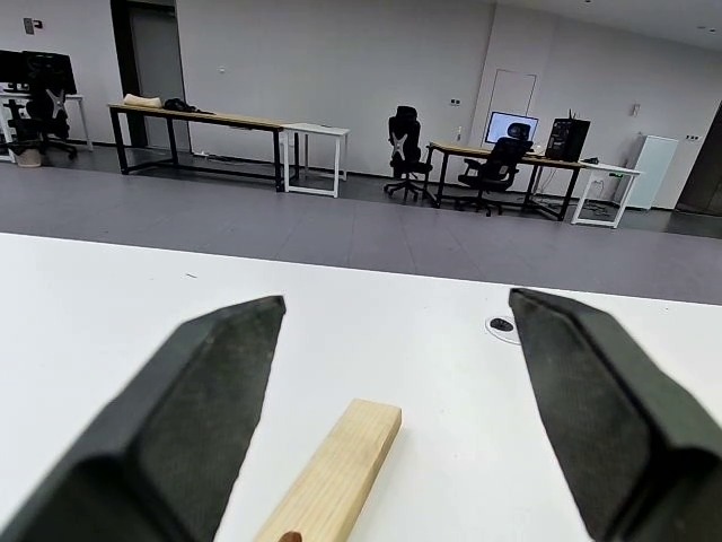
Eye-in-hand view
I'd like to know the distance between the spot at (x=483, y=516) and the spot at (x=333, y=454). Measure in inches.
Roughly 3.7 inches.
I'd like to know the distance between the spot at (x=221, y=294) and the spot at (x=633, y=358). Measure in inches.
Roughly 15.5 inches.
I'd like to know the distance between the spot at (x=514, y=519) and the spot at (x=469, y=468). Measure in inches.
Roughly 1.4 inches.
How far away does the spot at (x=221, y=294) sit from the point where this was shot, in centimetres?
Depth: 38.6 centimetres.
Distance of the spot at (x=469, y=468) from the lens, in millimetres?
About 226 millimetres.
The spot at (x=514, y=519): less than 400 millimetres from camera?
yep
